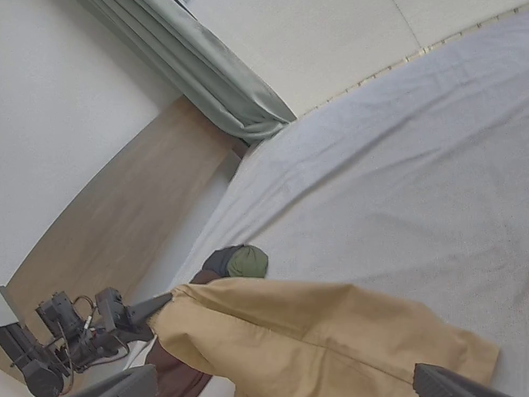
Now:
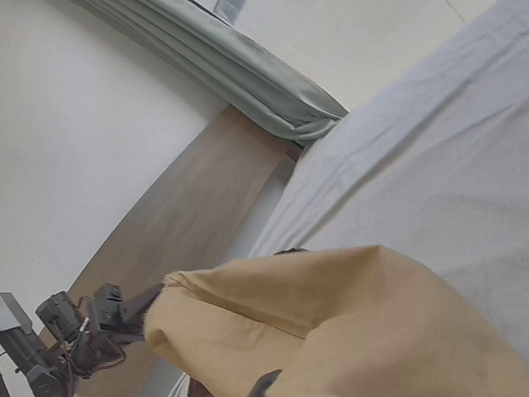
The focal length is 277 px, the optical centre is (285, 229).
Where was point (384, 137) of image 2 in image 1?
[330, 152]
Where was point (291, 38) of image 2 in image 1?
[253, 40]
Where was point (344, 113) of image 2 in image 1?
[292, 118]
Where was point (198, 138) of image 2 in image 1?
[149, 127]
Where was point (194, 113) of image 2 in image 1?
[147, 100]
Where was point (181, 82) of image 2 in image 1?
[136, 66]
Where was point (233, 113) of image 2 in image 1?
[185, 104]
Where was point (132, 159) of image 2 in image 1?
[81, 142]
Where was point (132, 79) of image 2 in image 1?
[88, 57]
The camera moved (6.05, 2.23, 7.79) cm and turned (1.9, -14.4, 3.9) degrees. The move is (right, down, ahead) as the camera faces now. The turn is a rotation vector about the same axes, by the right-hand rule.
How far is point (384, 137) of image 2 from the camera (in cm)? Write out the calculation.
In image 1: (330, 152)
Lens distortion: too large to triangulate
Depth by eye ≈ 70.6 cm
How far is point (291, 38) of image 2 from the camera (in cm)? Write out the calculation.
In image 1: (253, 40)
Lens distortion: too large to triangulate
Depth by eye ≈ 117.6 cm
